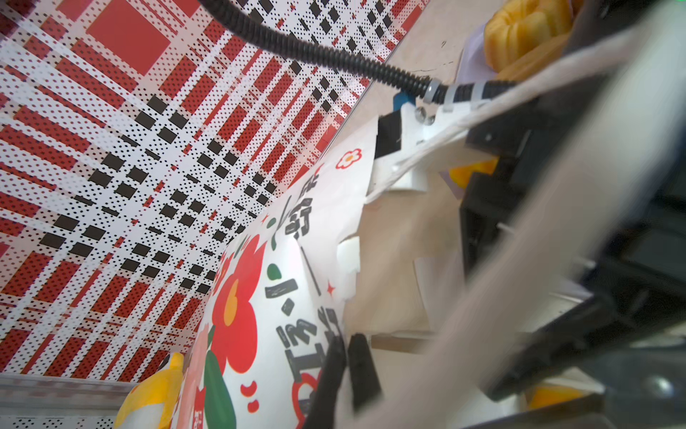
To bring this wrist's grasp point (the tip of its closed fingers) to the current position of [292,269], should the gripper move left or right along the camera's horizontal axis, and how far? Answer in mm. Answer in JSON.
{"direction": "left", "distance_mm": 28}

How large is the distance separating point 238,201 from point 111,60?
0.271 metres

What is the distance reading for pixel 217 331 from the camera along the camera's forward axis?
14.7 cm

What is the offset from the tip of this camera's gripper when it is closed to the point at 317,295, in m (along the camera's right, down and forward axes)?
(-0.014, -0.014, 0.022)

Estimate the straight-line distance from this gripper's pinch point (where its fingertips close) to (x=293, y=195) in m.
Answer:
0.100

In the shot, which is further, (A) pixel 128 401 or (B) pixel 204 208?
(B) pixel 204 208

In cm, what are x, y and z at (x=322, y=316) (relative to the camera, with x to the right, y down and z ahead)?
(-1.2, 4.5, 11.2)

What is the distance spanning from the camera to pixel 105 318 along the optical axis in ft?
1.416

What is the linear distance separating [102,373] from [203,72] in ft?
1.800

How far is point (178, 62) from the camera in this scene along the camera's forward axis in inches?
15.56

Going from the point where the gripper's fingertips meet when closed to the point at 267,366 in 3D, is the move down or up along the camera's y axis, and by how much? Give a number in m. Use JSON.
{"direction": "down", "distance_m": 0.021}

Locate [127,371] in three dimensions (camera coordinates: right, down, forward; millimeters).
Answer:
(-435, 290, 470)

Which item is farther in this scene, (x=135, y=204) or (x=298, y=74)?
(x=298, y=74)

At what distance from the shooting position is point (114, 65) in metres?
0.354

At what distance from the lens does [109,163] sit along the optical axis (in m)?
0.382

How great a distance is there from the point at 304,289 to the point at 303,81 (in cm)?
51.6

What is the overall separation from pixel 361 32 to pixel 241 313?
0.634m

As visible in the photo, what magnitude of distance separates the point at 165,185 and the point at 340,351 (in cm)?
48.9

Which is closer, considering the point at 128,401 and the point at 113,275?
the point at 128,401

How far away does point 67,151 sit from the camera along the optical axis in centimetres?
35.0

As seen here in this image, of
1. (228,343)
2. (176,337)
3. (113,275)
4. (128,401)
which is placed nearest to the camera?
(228,343)

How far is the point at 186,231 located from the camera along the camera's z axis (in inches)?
18.63

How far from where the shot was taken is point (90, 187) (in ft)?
1.233

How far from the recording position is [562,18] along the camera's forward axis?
0.264 meters

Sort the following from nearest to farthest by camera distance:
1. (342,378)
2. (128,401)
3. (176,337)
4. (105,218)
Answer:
(342,378)
(128,401)
(105,218)
(176,337)

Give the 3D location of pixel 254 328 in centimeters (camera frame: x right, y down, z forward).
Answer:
(-5.0, 5.8, 12.9)

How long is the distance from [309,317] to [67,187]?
1.572ft
